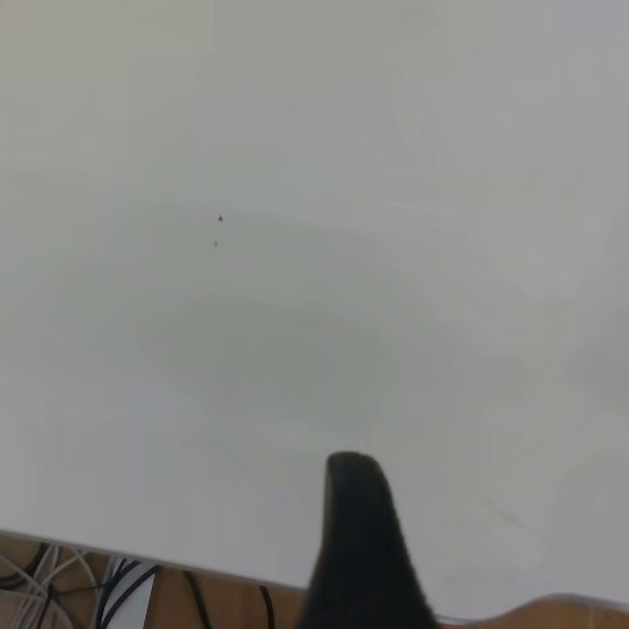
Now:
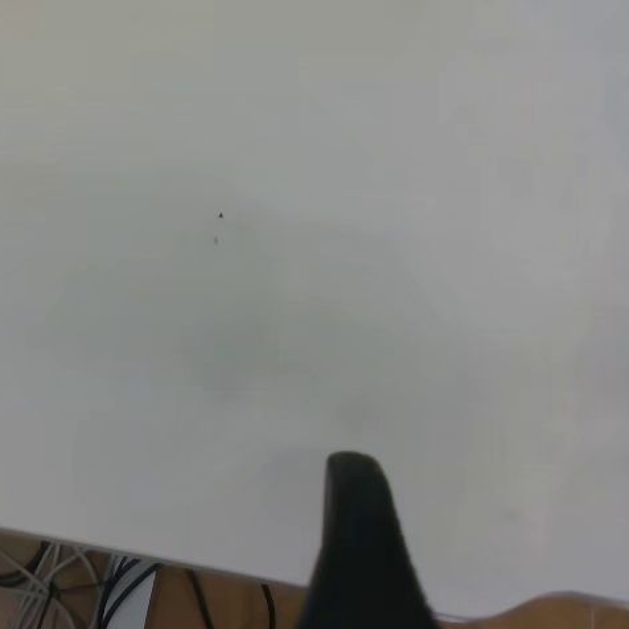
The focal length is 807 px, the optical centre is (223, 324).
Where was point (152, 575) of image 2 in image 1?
[151, 577]
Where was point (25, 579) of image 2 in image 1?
[24, 582]
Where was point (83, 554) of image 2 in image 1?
[82, 556]
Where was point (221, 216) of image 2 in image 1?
[220, 219]
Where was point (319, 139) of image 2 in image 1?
[317, 142]
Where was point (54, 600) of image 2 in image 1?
[53, 603]
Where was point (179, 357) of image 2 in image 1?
[177, 359]
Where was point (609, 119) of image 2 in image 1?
[607, 123]
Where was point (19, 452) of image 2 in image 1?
[17, 454]
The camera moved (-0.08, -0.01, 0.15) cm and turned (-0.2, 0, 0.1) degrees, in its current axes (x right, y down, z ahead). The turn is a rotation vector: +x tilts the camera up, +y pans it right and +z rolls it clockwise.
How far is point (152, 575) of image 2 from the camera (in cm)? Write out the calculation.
Same point in image 1: (151, 577)
Lens distortion: small
Corrected for the turn = (151, 577) rotated by (0.2, 0, -0.1) degrees = (152, 574)
Parallax in y = 574 − 575 = -1 px, too small to triangulate
Depth by eye ≈ 136.1 cm
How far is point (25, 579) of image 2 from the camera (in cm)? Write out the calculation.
Same point in image 1: (24, 582)
Lens distortion: small
Corrected for the turn = (24, 582) rotated by (0.2, 0, -0.1) degrees = (25, 579)
Parallax in x = 25 − 25 = 0 px, too small to triangulate
Depth by eye ≈ 139.1 cm
